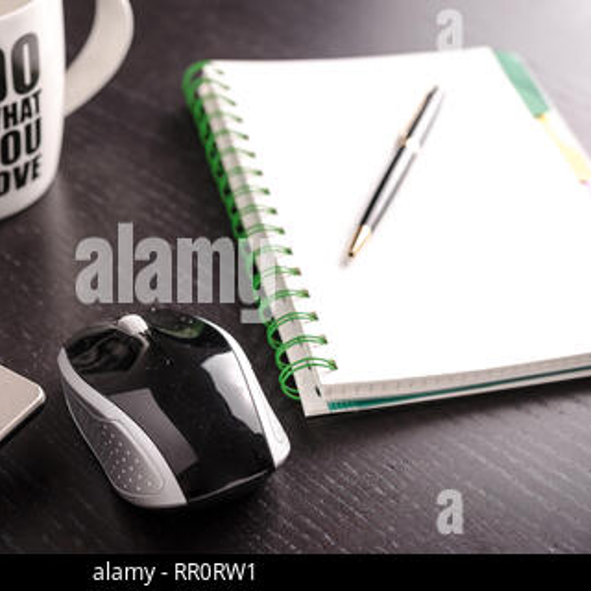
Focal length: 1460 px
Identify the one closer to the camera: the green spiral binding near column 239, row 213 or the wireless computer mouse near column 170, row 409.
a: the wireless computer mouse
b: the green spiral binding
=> a
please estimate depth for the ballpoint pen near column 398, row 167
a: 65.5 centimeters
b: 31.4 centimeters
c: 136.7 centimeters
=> a
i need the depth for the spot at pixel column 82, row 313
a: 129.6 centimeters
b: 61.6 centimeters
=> b
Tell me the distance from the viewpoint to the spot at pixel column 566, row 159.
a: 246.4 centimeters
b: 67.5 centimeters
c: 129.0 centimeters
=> b
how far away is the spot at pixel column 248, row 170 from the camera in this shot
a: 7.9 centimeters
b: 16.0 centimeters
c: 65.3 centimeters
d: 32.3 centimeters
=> c
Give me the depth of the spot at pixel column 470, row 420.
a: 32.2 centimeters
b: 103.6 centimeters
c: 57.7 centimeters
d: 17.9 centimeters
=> c
